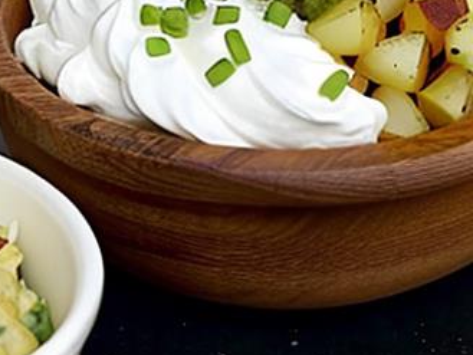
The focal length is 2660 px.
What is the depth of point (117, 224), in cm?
89.4
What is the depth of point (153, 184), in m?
0.859
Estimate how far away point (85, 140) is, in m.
0.865
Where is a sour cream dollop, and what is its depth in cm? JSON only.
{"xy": [176, 81], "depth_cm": 87.9}
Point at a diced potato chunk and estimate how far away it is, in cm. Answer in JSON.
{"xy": [397, 62], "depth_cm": 89.1}
